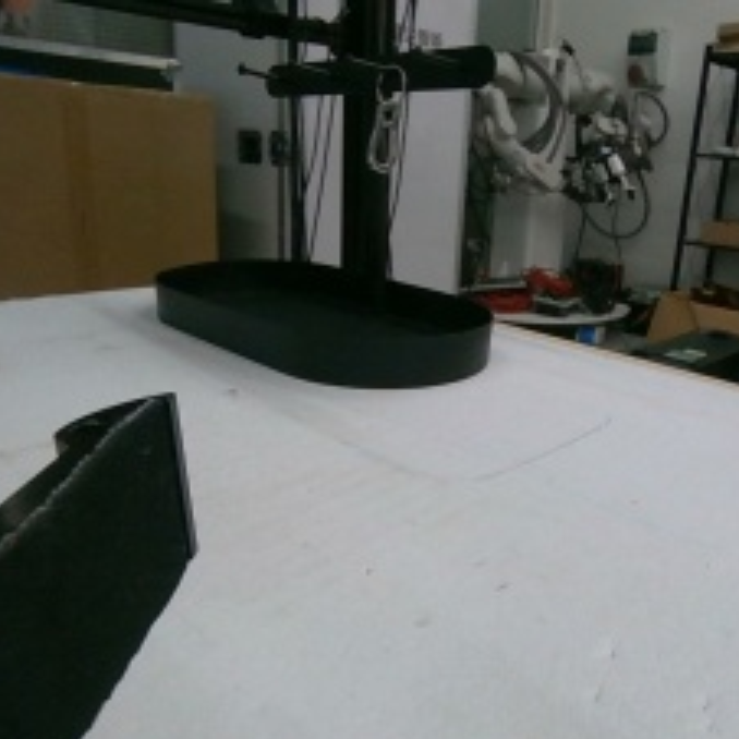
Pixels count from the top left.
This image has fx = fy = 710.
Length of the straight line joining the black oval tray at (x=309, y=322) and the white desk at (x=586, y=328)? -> I'd say 108.9 inches.
